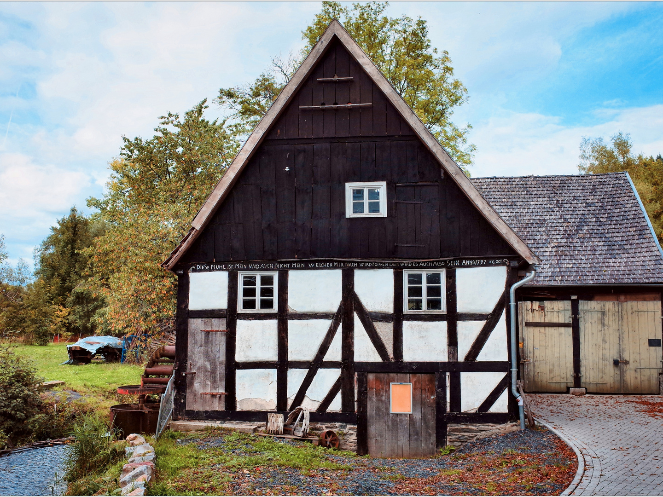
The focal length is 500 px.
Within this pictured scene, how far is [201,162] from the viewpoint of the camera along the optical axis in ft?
80.1

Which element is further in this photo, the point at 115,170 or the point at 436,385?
the point at 115,170

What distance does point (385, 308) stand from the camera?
1049cm

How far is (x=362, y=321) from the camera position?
10480 mm

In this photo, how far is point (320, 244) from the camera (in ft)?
34.9

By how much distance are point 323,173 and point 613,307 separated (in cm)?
931

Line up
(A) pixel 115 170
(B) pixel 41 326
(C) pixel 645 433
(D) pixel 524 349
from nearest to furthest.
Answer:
(C) pixel 645 433 < (D) pixel 524 349 < (B) pixel 41 326 < (A) pixel 115 170

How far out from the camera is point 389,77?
67.0ft

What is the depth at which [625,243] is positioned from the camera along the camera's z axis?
48.1 ft

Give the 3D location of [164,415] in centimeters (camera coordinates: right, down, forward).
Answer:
(-350, 349, 1044)

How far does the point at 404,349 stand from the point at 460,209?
3.13 m

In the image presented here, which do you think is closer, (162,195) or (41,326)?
(162,195)

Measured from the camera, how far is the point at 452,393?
10219 mm

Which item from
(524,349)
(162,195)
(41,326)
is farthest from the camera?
(41,326)

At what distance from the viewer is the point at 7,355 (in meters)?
11.7

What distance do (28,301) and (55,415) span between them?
2083cm

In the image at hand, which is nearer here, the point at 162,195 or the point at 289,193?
the point at 289,193

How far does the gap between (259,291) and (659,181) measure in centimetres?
3345

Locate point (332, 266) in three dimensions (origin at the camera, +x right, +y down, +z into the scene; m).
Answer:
(0.02, 0.38, 10.63)

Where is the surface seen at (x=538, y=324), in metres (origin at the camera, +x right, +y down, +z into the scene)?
(5.89, 2.16, 14.37)

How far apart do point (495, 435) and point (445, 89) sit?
47.9ft

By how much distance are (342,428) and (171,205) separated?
43.7ft

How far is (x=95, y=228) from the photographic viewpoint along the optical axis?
34812 millimetres
